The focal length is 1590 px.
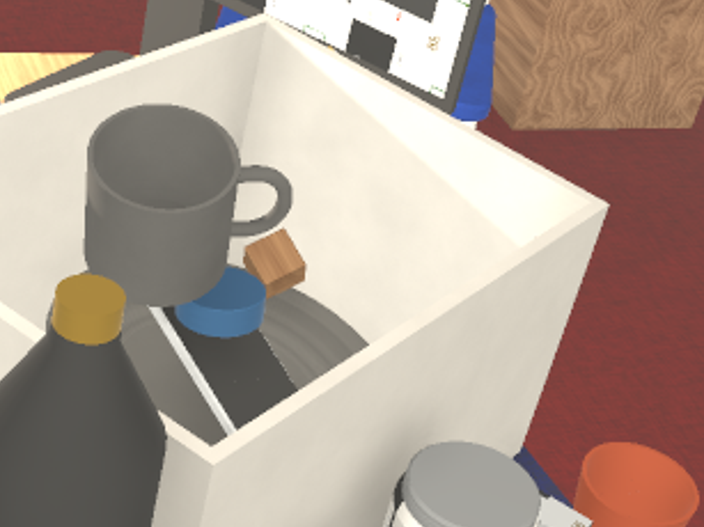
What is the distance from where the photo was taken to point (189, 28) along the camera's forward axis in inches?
54.20

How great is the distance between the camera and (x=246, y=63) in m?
1.167

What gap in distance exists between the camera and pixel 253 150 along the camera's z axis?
47.75 inches

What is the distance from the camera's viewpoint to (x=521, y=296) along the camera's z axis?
998 millimetres

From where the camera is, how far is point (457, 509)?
90.3 centimetres

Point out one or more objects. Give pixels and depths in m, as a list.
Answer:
- cylinder (225,305): 0.994 m

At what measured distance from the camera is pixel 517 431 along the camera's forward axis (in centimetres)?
113.8

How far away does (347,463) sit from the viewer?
897 mm

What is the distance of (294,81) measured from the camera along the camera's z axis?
116.5 cm
